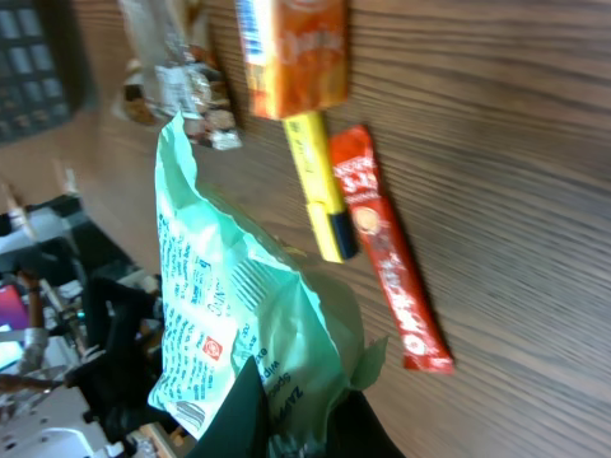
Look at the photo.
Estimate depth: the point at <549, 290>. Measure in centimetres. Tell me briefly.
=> 18.7 centimetres.
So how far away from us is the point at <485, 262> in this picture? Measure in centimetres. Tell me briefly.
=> Looks like 20.7 centimetres.
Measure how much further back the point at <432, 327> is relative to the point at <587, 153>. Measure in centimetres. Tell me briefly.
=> By about 9.0 centimetres.
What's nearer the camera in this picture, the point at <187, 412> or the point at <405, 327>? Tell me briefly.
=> Going with the point at <187, 412>.
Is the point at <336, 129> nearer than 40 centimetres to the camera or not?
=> yes
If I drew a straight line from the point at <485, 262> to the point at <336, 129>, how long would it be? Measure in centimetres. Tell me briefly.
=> ~11.2 centimetres
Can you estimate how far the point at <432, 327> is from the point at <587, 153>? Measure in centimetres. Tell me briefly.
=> Around 12.9 centimetres.
